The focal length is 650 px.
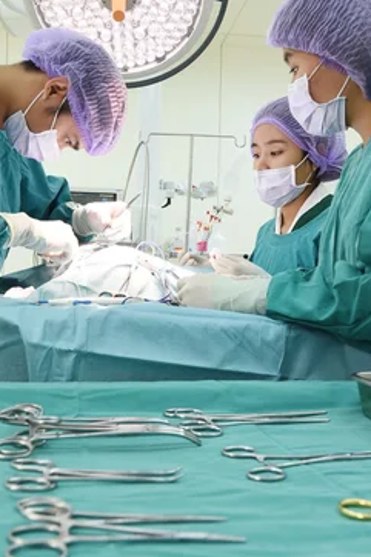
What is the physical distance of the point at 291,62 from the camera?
5.54 ft

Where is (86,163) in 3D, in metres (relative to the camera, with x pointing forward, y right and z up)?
(5.06, -0.76, 0.88)

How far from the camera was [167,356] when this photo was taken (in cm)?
119

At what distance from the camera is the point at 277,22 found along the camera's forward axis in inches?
62.7

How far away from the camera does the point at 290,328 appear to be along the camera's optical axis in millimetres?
1252

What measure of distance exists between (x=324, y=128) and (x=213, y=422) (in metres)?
0.95

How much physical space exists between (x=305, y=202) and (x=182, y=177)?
263 cm

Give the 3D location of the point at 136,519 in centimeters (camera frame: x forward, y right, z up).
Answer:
(56, -4, -21)

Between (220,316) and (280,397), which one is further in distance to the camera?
(220,316)

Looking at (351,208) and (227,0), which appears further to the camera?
(351,208)

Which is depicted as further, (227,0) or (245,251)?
(245,251)

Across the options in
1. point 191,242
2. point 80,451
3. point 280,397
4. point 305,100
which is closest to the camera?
point 80,451

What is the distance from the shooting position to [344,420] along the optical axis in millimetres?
1007

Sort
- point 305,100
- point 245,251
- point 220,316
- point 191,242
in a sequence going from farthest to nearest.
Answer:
point 245,251
point 191,242
point 305,100
point 220,316

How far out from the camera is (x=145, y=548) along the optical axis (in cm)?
52

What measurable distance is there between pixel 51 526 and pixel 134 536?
7 centimetres

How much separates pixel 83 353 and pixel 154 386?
16 cm

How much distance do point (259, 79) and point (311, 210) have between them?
314 centimetres

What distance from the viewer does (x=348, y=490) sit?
689mm

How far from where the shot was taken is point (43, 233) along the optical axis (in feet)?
5.96

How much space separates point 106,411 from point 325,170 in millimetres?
1879

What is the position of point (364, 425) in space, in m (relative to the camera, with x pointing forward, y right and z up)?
(0.98, 0.27, -0.22)

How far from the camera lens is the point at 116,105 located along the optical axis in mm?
1902
